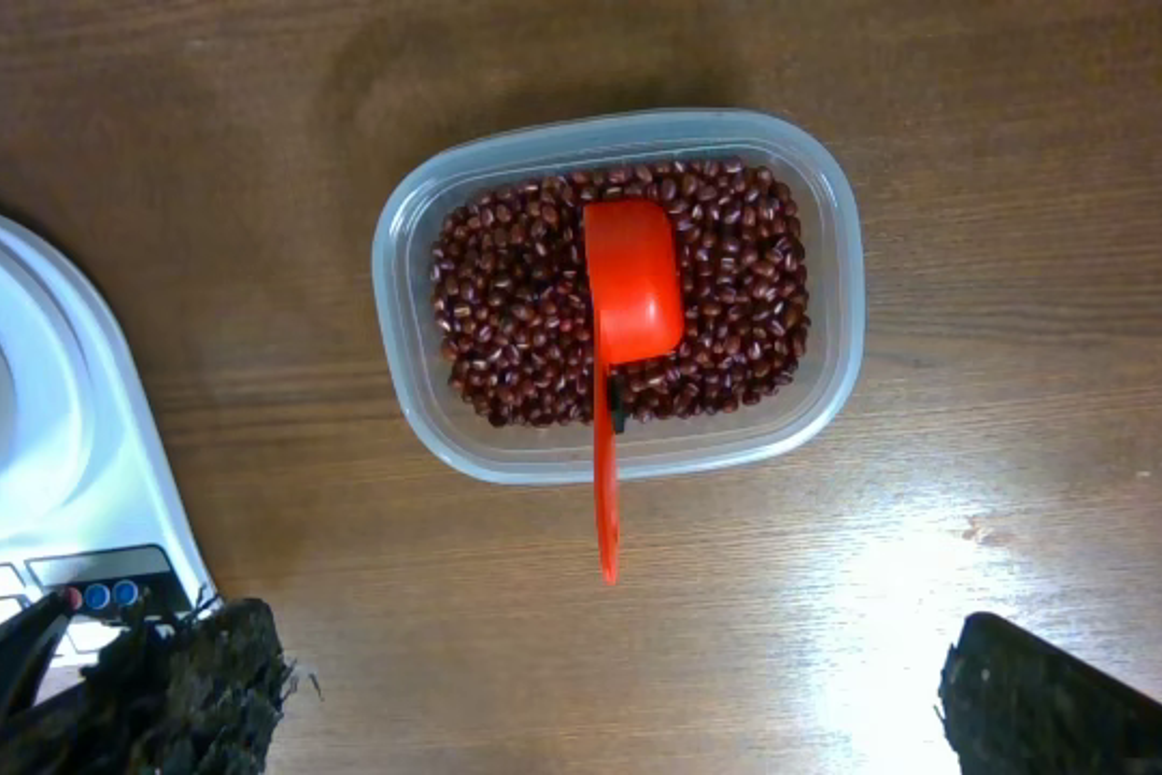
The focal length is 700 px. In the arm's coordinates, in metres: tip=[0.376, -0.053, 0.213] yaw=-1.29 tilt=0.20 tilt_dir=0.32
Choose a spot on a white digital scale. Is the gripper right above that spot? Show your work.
White digital scale: at (61, 509)
Where the gripper would land: (629, 380)
Error right in the image: about -0.255 m
Error up in the image: about -0.068 m
Image right, in the arm's axes = (cos(yaw), sin(yaw)) = (cos(-1.29), sin(-1.29)) = (0.277, -0.961)
Image up, in the arm's axes = (-sin(yaw), cos(yaw)) = (0.961, 0.277)
Move = error right * image right + error up * image up = -0.255 * (0.277, -0.961) + (-0.068) * (0.961, 0.277) = (-0.136, 0.226) m
Goal = tip + move = (0.376, -0.053) + (-0.136, 0.226) = (0.240, 0.173) m
Length of the move = sqrt((-0.136)^2 + 0.226^2) = 0.264 m
Lined up (within 0.02 m)? 0.264 >= 0.02, so no
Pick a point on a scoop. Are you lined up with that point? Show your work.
Scoop: at (631, 250)
Where the gripper would land: (629, 380)
Error right in the image: about 0.001 m
Error up in the image: about 0.048 m
Image right, in the arm's axes = (cos(yaw), sin(yaw)) = (cos(-1.29), sin(-1.29)) = (0.277, -0.961)
Image up, in the arm's axes = (-sin(yaw), cos(yaw)) = (0.961, 0.277)
Move = error right * image right + error up * image up = 0.001 * (0.277, -0.961) + 0.048 * (0.961, 0.277) = (0.046, 0.012) m
Goal = tip + move = (0.376, -0.053) + (0.046, 0.012) = (0.422, -0.041) m
Length of the move = sqrt(0.046^2 + 0.012^2) = 0.048 m
Lined up (within 0.02 m)? 0.048 >= 0.02, so no
